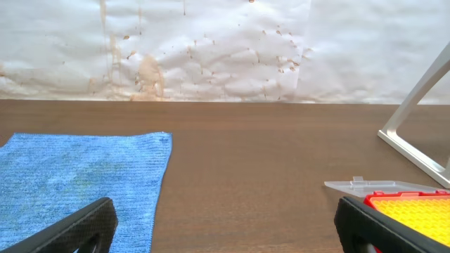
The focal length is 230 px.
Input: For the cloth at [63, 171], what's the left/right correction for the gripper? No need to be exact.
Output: 25 cm left.
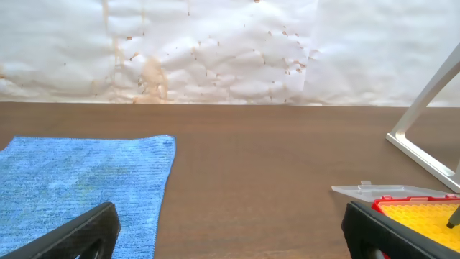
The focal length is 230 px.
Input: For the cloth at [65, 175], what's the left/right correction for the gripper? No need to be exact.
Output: 25 cm left.
